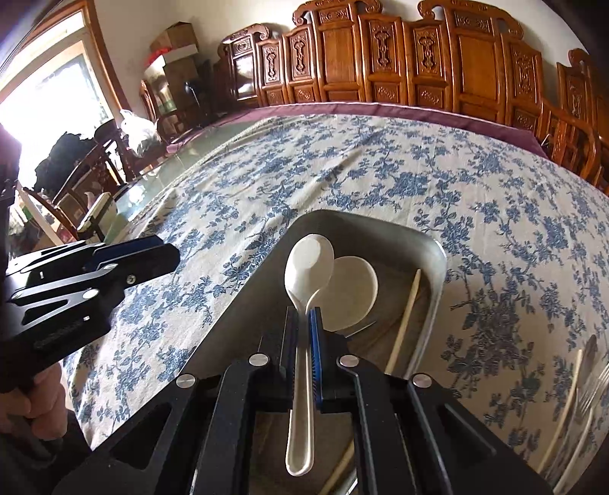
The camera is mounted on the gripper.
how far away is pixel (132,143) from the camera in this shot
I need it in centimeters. 124.8 centimeters
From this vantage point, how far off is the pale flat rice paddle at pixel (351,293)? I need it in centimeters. 14.9 centimeters
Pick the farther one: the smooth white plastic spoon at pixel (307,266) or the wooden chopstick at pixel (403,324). the wooden chopstick
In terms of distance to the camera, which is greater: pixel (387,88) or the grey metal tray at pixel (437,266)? pixel (387,88)
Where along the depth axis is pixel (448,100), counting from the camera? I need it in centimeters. 73.0 centimeters
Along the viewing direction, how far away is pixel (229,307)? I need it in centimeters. 14.8 centimeters
